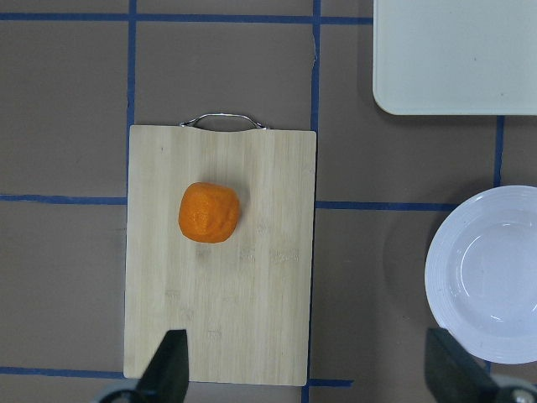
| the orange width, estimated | 6.9 centimetres |
